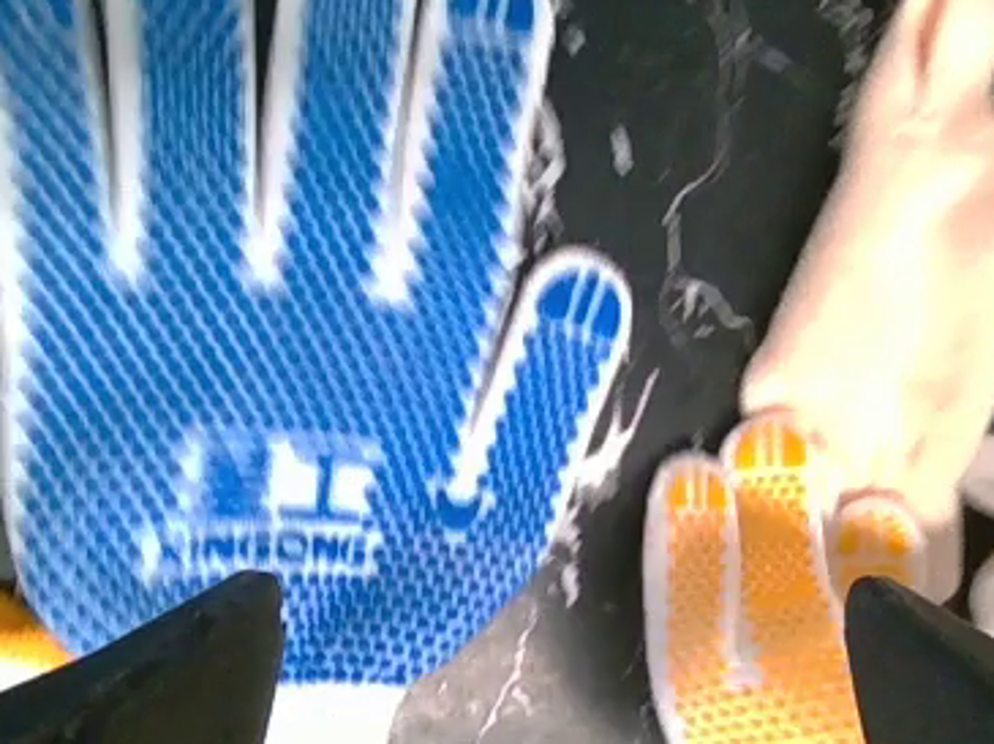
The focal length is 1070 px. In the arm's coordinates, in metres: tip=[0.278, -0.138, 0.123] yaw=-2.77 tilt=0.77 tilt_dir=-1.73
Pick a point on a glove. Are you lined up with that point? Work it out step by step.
Glove: at (265, 366)
Going straight down, the gripper lands at: (364, 456)
Gap right in the image ≈ -0.021 m
Gap up in the image ≈ 0.021 m
Image right, in the arm's axes = (cos(yaw), sin(yaw)) = (cos(-2.77), sin(-2.77)) = (-0.932, -0.363)
Image up, in the arm's axes = (-sin(yaw), cos(yaw)) = (0.363, -0.932)
Move = gap right × image right + gap up × image up = -0.021 × (-0.932, -0.363) + 0.021 × (0.363, -0.932) = (0.027, -0.012) m
Target = tip + move = (0.278, -0.138) + (0.027, -0.012) = (0.305, -0.150) m
Distance to move = √(0.027² + (-0.012)²) = 0.030 m
Lined up (within 0.02 m)? 0.030 ≥ 0.02, so no
